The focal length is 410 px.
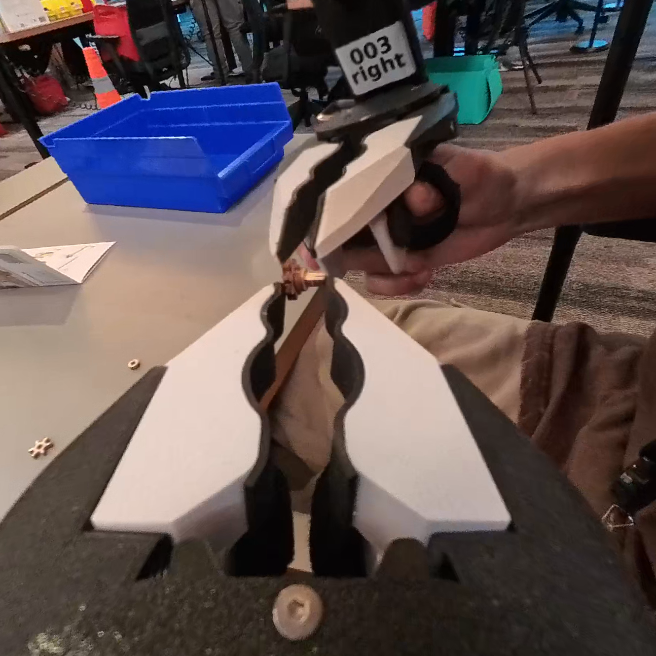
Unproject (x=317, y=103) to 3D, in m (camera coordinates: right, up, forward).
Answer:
(-0.084, 1.382, 2.536)

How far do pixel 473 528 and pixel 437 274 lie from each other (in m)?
1.43

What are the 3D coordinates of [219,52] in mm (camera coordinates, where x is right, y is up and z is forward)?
(-665, 1637, 2412)

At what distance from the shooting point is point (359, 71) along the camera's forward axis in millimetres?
241

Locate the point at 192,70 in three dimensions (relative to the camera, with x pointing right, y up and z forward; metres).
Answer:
(-1.612, 3.002, 4.708)

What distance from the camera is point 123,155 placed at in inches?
20.12

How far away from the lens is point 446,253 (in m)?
0.27

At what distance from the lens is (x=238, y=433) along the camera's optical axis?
77 millimetres

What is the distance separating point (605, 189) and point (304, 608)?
323mm

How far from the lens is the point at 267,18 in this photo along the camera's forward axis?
2.23 meters

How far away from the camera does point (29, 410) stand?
318mm

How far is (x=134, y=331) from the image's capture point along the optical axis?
37.8 cm

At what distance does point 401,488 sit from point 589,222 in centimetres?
31.4

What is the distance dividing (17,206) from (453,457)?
83.3 centimetres

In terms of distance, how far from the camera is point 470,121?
237.3cm

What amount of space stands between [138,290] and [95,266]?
9.8cm

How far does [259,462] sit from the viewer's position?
0.237 feet
